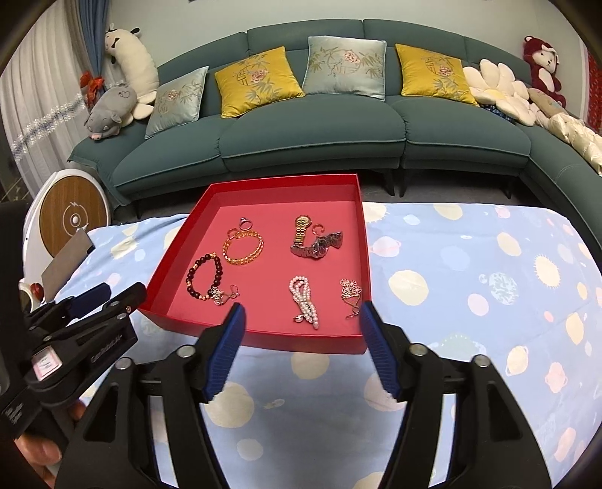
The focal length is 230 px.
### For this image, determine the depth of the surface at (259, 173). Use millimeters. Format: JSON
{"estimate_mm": 881}

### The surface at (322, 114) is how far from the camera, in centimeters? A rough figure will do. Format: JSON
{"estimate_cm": 76}

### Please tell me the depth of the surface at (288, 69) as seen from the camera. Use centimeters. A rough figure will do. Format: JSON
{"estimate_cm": 95}

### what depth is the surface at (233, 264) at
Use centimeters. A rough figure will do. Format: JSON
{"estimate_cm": 29}

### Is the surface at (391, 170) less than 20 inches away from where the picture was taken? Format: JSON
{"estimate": false}

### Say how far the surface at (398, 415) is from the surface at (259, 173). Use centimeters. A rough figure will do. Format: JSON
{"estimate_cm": 89}

